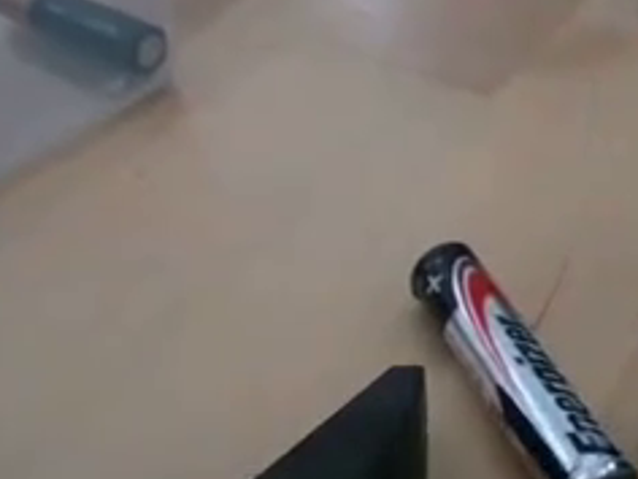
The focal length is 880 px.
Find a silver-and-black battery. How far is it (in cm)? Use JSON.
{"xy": [523, 385], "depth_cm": 11.1}
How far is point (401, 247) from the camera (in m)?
0.14
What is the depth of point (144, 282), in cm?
13.4
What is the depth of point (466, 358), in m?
0.12
